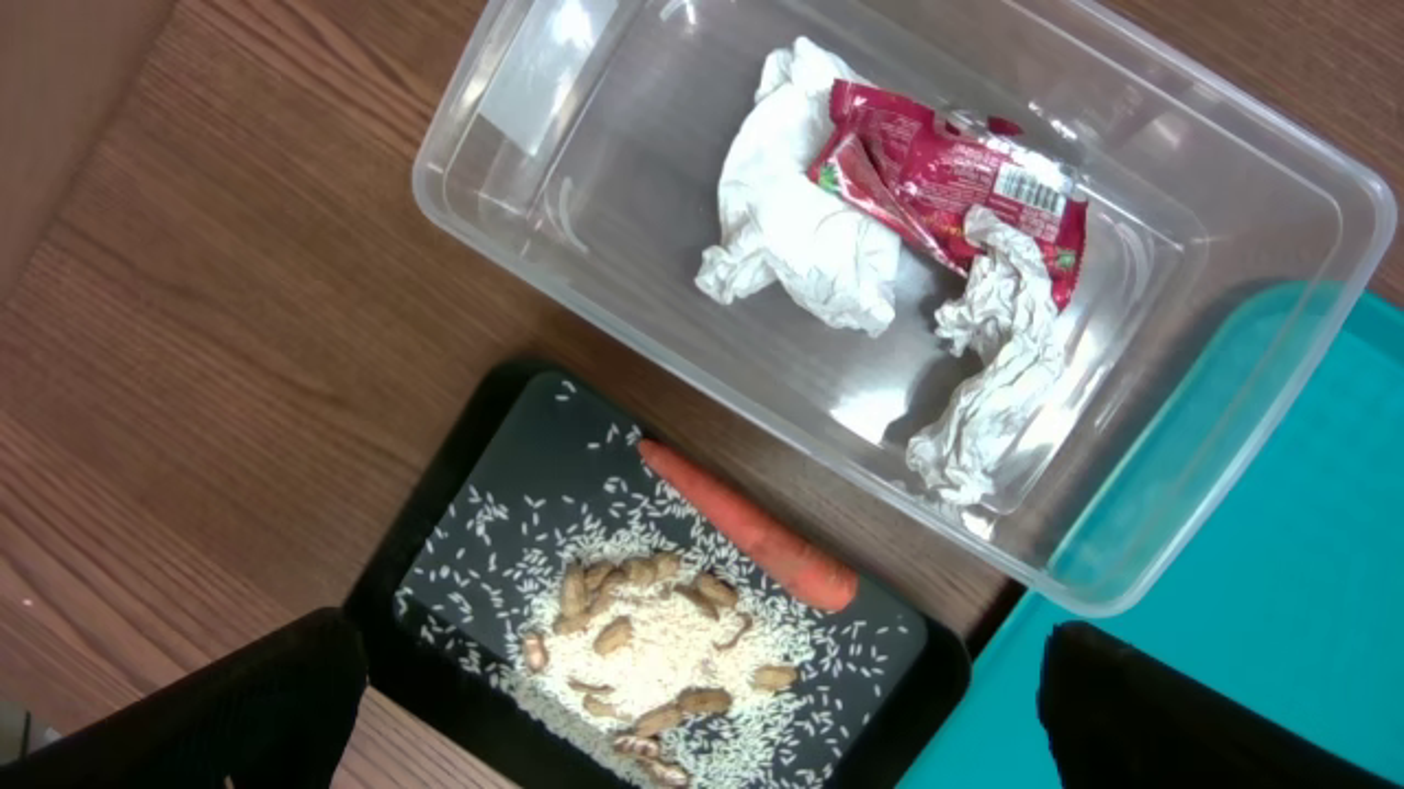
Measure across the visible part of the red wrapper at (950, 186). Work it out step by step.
Real size ≈ 12.3 cm
Edges: (827, 144), (1085, 232)
Size in pixels = √((1085 − 827)² + (232 − 144)²) = 273 px
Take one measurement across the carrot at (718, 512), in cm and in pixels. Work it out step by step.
Real size ≈ 12.0 cm
Edges: (647, 464), (850, 602)
Size in pixels = √((850 − 647)² + (602 − 464)²) = 245 px
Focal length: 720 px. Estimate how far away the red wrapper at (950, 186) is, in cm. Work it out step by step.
Depth = focal length × real size / size in pixels = 720 × 12.3 / 273 = 32.4 cm
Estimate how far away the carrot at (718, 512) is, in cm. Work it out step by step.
Depth = focal length × real size / size in pixels = 720 × 12.0 / 245 = 35.3 cm
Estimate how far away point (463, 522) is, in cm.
37.9
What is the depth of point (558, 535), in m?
0.375
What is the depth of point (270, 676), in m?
0.076
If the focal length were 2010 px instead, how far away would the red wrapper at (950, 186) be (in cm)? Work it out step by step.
Depth = focal length × real size / size in pixels = 2010 × 12.3 / 273 = 90.6 cm
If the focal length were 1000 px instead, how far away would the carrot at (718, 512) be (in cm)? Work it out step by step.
Depth = focal length × real size / size in pixels = 1000 × 12.0 / 245 = 49.0 cm
